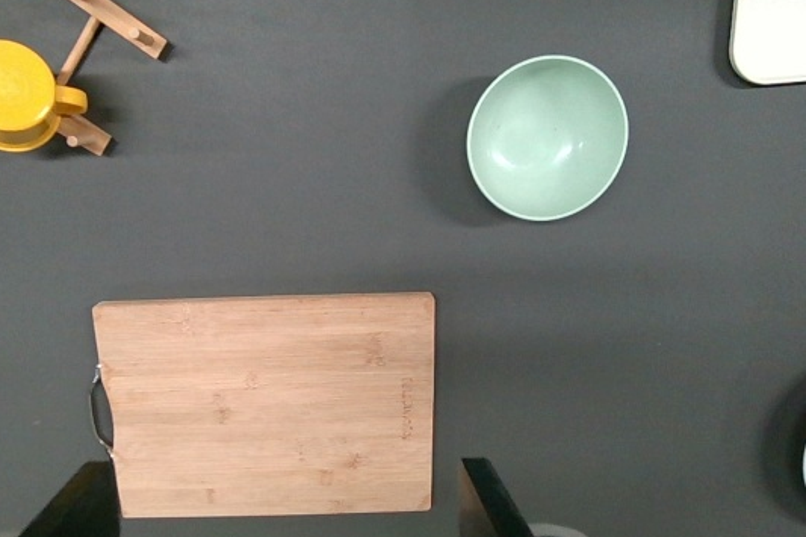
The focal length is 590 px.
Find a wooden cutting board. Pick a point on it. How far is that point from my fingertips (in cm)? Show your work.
Where the fingertips would meet: pixel (289, 497), depth ≈ 16.4 cm
Wooden cutting board: pixel (259, 406), depth ≈ 58.9 cm
Ahead = object depth - fingertip depth = 58.9 - 16.4 = 42.5 cm
Right of the fingertips ≈ -5.7 cm
Down from the fingertips ≈ 6.9 cm
Total distance = √(ahead² + right² + down²) = √(42.5² + (-5.7)² + 6.9²) = 43.4 cm
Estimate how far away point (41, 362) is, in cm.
59.1
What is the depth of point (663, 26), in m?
0.513
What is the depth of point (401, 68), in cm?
52.2
